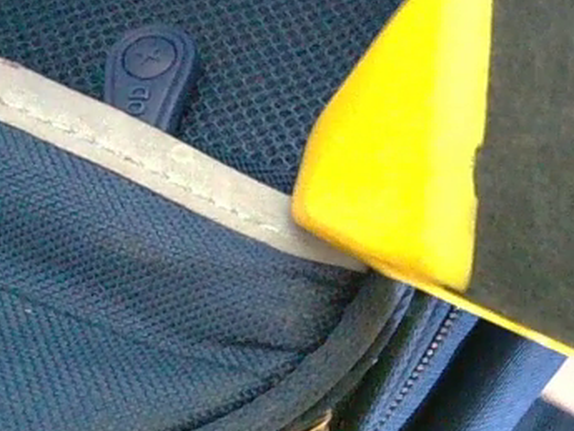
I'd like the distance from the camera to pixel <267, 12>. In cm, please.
approximately 10.3 cm
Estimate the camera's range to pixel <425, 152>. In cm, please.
approximately 6.2 cm
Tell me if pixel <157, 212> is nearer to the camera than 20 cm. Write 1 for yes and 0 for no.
1
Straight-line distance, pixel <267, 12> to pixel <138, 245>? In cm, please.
approximately 4.2 cm
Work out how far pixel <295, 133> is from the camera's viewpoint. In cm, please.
approximately 9.4 cm
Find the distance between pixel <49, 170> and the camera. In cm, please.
approximately 8.8 cm
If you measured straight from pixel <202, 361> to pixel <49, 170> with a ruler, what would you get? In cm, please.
approximately 3.2 cm
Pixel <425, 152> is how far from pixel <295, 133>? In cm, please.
approximately 3.4 cm
